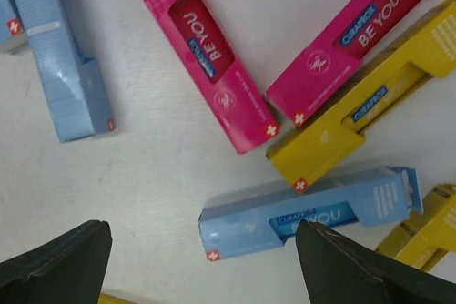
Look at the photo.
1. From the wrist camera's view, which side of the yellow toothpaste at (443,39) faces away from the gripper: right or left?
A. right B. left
A. right
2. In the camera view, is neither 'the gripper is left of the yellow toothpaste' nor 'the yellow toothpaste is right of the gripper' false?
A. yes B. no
A. yes
